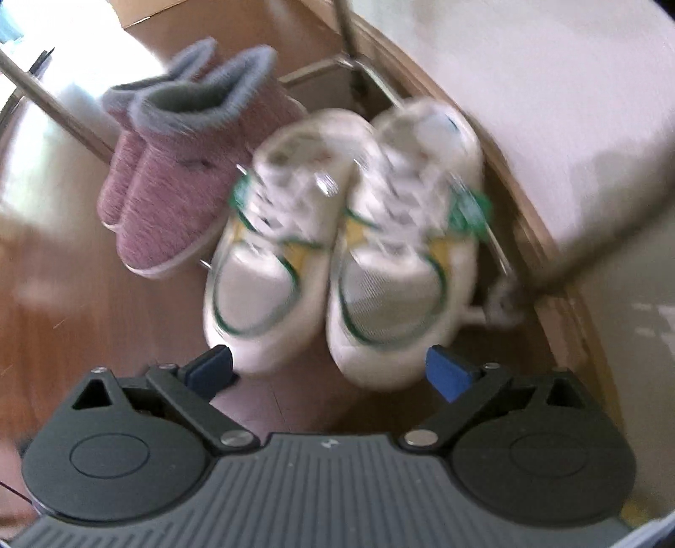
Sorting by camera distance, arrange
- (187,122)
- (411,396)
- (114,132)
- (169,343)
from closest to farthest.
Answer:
(187,122) < (411,396) < (169,343) < (114,132)

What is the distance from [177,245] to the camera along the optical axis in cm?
25.7

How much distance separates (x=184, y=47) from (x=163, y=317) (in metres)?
0.675

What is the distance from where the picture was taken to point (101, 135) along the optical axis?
0.554m

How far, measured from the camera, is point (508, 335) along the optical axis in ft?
0.859

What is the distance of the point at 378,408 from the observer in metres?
0.277

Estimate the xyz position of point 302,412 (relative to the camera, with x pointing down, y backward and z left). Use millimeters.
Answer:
(143, -297, 25)

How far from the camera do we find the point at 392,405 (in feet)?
0.902

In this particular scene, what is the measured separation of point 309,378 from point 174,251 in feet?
0.590

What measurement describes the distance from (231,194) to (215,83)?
103 mm

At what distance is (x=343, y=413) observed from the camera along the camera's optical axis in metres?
0.284

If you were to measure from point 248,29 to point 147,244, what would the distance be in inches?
22.69

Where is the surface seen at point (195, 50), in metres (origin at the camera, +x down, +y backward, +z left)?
(-0.227, -0.244, 0.135)

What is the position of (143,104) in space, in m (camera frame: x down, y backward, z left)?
(-0.137, -0.199, 0.150)

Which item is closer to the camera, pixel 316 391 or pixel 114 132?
pixel 316 391

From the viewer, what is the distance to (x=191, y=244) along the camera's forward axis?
259mm

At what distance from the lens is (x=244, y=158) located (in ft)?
0.801

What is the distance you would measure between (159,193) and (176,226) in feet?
0.112

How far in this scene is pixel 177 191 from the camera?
237mm

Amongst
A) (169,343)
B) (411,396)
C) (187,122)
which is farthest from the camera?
(169,343)

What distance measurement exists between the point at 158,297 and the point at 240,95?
0.283 meters

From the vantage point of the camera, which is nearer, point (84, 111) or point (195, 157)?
point (195, 157)

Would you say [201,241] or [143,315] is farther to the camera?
[143,315]
